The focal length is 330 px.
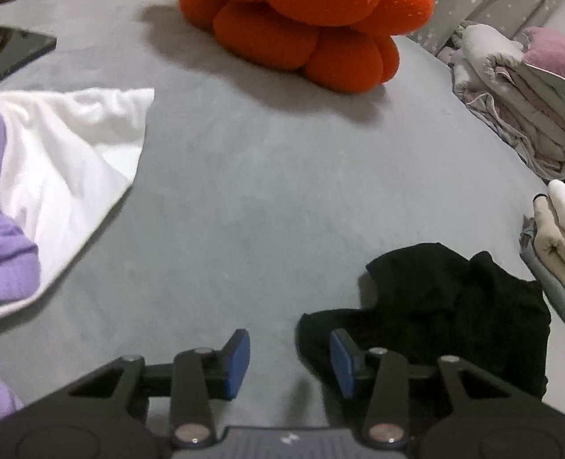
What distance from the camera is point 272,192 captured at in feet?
0.844

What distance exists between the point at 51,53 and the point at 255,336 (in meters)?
0.348

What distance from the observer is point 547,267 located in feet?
1.280

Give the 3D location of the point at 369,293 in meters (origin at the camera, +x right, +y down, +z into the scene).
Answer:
(0.065, 0.047, 0.238)

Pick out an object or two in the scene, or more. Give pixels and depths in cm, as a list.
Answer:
- white cloth (70, 176): 17.6 cm
- orange pumpkin cushion (305, 12): 28.8 cm

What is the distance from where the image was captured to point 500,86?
732mm

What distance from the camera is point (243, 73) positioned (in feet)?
1.166

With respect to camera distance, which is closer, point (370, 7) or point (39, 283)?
point (39, 283)

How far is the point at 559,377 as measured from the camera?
296 millimetres

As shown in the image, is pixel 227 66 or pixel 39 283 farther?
pixel 227 66

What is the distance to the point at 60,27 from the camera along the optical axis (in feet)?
0.933

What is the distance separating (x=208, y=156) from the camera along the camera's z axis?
9.88 inches

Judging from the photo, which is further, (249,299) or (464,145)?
(464,145)

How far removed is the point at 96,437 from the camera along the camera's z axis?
0.164ft

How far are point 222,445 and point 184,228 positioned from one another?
164 mm

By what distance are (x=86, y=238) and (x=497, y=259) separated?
1.457ft

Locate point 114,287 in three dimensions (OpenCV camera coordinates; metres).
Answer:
(-0.092, 0.030, 0.163)

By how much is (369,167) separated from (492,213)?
0.831ft
